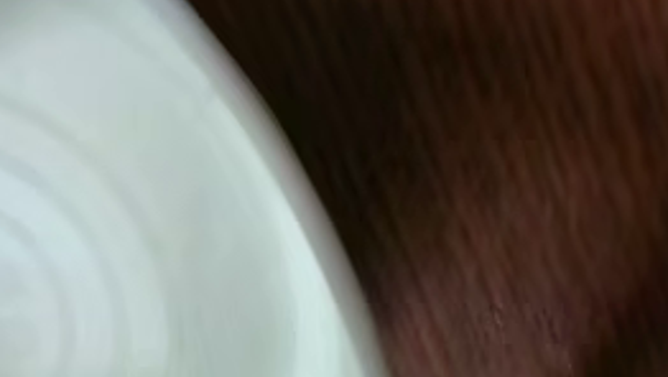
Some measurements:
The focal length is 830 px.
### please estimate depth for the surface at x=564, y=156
approximately 0.094m

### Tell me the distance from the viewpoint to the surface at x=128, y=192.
approximately 0.103m

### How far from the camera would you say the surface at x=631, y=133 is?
approximately 0.092m

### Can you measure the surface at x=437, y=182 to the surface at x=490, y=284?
approximately 0.014m

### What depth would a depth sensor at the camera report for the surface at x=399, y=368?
approximately 0.103m

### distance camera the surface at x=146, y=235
approximately 0.104m

